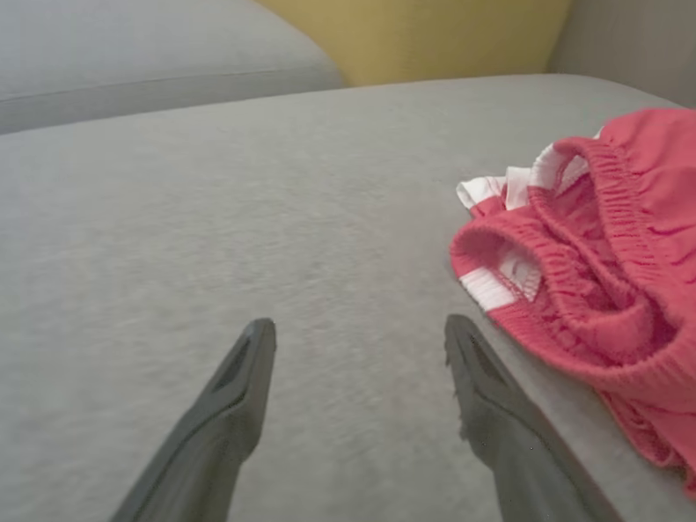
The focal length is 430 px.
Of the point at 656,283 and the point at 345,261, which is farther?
the point at 345,261

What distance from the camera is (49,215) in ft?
0.630

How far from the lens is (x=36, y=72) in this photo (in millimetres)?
411

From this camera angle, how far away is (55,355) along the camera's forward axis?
0.136 m

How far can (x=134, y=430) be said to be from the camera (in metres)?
0.120

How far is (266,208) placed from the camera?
210 mm

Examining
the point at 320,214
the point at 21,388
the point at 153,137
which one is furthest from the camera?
the point at 153,137

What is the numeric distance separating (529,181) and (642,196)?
0.141 ft

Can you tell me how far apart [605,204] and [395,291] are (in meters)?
0.086

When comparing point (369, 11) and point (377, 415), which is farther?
point (369, 11)

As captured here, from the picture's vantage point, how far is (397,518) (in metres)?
0.112

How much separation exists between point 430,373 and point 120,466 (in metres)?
0.098

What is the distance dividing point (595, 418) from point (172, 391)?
0.468 feet

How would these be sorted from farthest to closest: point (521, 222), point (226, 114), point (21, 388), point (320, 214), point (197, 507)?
point (226, 114)
point (320, 214)
point (521, 222)
point (21, 388)
point (197, 507)

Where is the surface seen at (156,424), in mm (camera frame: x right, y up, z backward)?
(-56, -47, -122)

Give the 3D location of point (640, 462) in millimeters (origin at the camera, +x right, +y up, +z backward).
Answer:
(98, -67, -135)

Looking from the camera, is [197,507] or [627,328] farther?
[627,328]

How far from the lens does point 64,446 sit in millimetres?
115

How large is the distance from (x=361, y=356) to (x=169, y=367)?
63 mm

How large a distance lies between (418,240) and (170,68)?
15.42 inches

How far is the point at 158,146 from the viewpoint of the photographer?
255 mm

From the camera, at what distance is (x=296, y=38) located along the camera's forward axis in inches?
23.81

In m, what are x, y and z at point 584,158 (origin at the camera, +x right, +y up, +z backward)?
(0.098, 0.042, -0.178)
